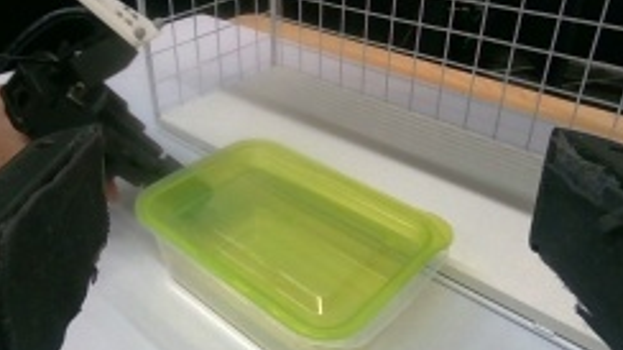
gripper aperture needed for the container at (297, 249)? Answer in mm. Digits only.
108

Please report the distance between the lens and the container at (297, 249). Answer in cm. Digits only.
32.0

